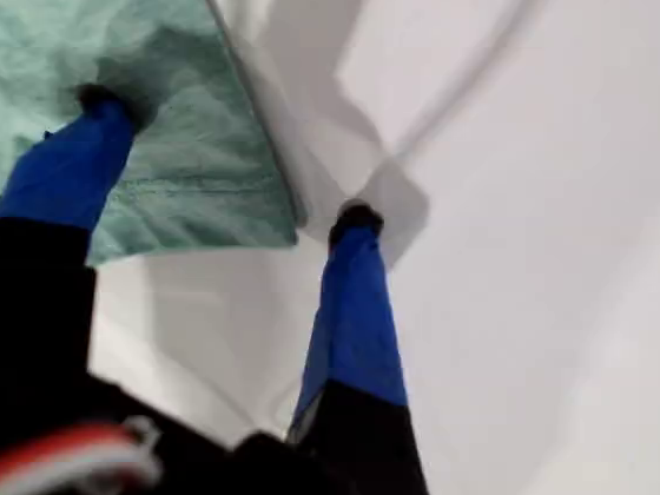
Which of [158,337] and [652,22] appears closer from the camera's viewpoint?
[652,22]

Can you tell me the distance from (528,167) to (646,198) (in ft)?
0.105

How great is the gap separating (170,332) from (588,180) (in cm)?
18.0

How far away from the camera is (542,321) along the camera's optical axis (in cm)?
18.9

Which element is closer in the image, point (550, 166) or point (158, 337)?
point (550, 166)

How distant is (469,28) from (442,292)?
0.084 metres

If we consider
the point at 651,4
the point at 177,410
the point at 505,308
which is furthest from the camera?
the point at 177,410

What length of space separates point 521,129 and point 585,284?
56 mm

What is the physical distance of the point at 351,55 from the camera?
15.4 centimetres

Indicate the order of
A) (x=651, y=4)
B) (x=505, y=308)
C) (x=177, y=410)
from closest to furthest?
(x=651, y=4), (x=505, y=308), (x=177, y=410)

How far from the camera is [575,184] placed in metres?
0.159

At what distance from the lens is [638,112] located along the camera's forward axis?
0.145m

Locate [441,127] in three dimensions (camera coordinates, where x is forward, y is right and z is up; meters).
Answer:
(0.159, 0.031, 0.033)

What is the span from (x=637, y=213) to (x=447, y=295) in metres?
0.061

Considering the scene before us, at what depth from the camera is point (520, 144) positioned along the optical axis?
0.156 meters

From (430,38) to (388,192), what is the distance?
46mm

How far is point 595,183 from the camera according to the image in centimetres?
15.8

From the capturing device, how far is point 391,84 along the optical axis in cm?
15.5

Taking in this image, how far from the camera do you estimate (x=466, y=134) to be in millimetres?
158

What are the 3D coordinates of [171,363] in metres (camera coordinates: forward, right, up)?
(0.267, -0.073, -0.054)

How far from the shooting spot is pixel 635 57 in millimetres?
138

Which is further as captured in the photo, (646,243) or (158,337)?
(158,337)

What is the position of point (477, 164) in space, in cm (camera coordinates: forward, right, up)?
(16.2, 4.1, 2.3)
